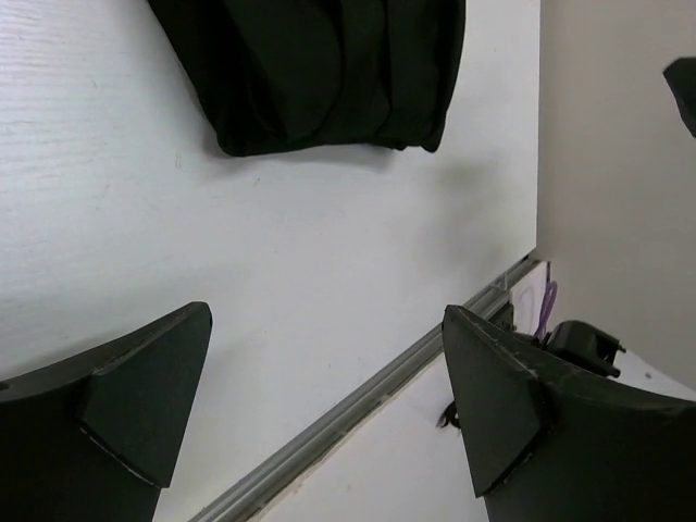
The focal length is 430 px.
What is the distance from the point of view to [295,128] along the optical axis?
0.238 meters

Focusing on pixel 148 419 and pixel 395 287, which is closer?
pixel 148 419

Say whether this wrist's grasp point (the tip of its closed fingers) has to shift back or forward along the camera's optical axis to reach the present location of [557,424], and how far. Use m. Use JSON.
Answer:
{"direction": "back", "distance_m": 0.078}

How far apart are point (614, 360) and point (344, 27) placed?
461 millimetres

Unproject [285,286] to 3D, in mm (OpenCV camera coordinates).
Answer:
(-37, 15, 284)

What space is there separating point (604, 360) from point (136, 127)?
1.656 ft

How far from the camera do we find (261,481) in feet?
0.958

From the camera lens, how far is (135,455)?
9.8 cm

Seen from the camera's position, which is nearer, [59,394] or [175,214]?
[59,394]

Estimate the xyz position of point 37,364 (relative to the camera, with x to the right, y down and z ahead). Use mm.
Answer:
(-127, 42, 176)

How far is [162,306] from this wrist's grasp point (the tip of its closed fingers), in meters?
0.108

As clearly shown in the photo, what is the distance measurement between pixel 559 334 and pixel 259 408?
373 mm

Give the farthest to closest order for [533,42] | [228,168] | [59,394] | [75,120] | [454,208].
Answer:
[533,42] > [454,208] > [228,168] > [75,120] > [59,394]

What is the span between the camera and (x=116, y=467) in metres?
0.090

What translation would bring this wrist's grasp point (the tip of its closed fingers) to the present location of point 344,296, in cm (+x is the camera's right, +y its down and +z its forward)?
(0.8, 0.9, 18.8)

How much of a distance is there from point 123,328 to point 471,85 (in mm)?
444

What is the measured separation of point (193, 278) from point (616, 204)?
2.385ft

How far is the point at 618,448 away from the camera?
0.182 feet

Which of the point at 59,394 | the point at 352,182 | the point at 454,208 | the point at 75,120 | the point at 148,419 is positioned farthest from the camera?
the point at 454,208

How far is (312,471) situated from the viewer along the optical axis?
0.321m

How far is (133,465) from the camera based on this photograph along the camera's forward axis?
0.097 metres

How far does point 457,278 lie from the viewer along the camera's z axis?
51.3cm

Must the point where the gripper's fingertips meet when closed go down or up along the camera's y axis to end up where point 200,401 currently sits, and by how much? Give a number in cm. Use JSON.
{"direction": "down", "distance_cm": 6.2}

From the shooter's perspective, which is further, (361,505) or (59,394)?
(361,505)

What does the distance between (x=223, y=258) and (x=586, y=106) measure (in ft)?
2.242

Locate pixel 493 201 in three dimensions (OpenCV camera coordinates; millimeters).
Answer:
(207, -85, 581)

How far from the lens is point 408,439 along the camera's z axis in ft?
1.437
